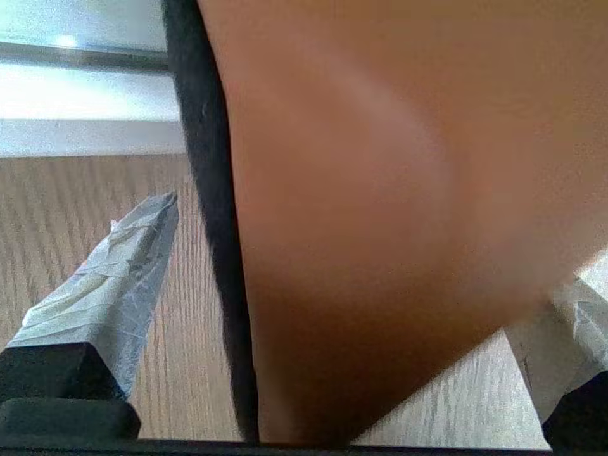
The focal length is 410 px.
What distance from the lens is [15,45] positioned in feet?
0.453

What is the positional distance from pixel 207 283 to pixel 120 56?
15.4 cm

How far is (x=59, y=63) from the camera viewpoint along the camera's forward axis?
0.481ft

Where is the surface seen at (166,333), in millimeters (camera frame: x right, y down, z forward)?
(-88, 68, 261)

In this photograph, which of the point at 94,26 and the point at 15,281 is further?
the point at 15,281

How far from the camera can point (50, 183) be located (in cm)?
20.9

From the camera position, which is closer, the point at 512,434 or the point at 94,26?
the point at 94,26

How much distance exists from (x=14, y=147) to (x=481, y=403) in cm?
55.4

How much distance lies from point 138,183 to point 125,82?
3.33 inches

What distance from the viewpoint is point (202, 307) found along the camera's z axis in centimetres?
27.3

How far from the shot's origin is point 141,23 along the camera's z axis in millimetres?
157

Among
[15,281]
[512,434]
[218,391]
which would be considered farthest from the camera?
[512,434]

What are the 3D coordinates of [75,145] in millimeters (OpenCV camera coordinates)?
(-92, -33, 163)

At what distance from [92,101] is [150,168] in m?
0.083

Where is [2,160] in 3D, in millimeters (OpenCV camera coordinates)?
(-148, -33, 196)

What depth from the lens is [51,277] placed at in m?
0.217

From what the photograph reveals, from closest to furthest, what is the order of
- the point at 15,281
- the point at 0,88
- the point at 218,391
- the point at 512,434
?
the point at 0,88 < the point at 15,281 < the point at 218,391 < the point at 512,434

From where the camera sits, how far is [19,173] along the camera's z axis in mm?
201

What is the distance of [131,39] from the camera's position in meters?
0.157

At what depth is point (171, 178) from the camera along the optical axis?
245 mm

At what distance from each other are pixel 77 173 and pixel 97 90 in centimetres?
7.7

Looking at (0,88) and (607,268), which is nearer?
(0,88)

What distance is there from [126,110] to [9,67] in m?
0.040
